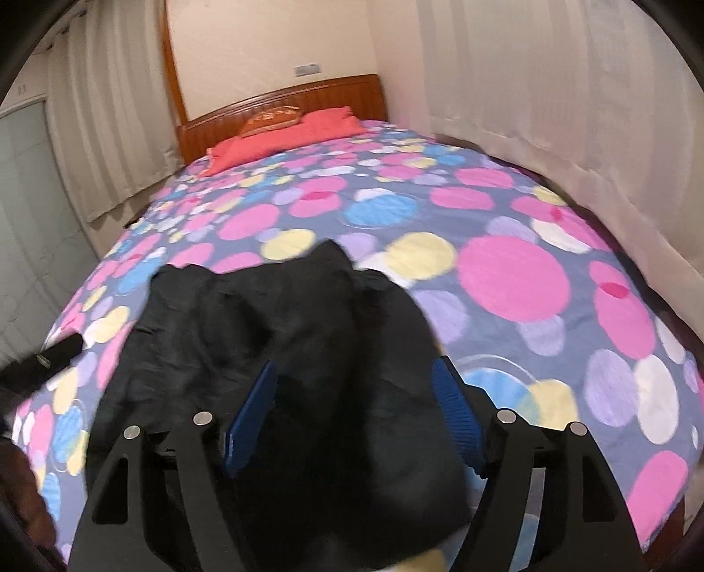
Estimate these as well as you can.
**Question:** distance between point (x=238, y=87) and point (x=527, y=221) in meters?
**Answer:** The estimated distance from point (x=527, y=221) to point (x=238, y=87) is 1.9 m.

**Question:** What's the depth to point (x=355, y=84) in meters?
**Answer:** Point (x=355, y=84) lies at roughly 1.4 m from the camera.

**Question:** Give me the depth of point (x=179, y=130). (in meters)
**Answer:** The scene depth at point (x=179, y=130) is 1.3 m.

